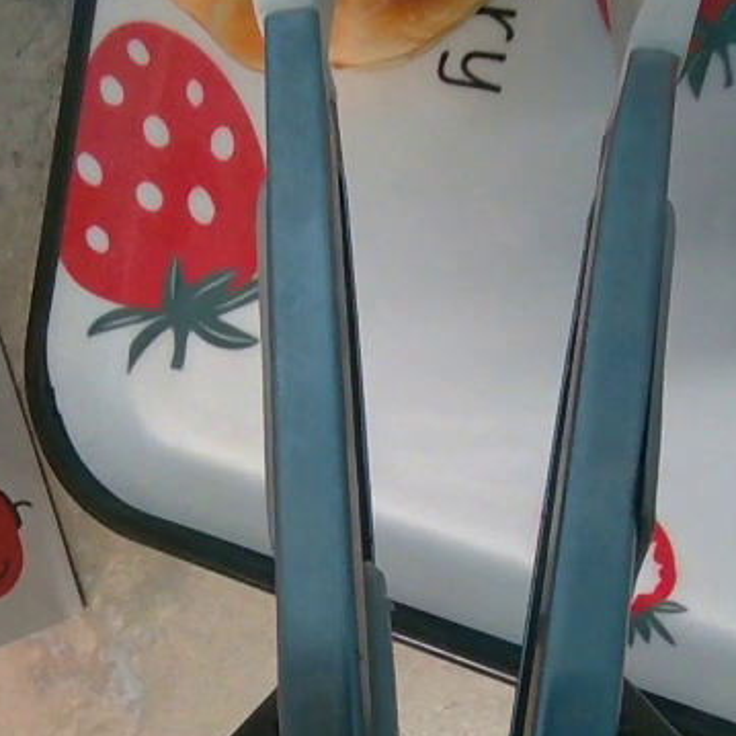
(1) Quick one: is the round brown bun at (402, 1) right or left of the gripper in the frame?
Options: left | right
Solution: left
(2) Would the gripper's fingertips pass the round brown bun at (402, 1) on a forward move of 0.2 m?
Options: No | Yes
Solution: Yes
